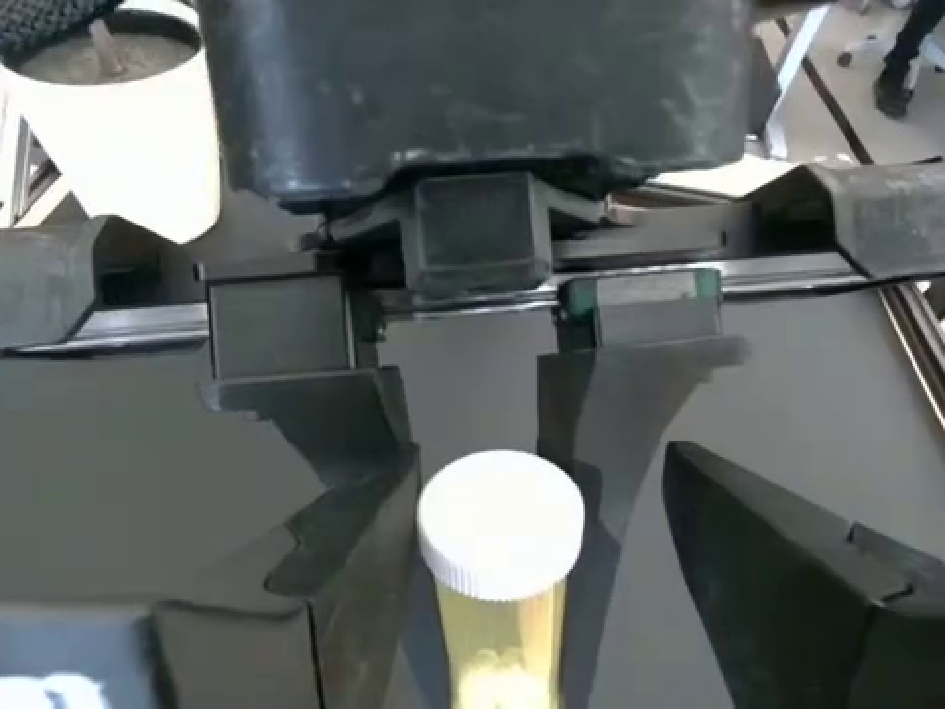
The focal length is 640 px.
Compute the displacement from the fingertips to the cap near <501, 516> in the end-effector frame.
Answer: Left by 7 mm, down by 3 mm, back by 10 mm
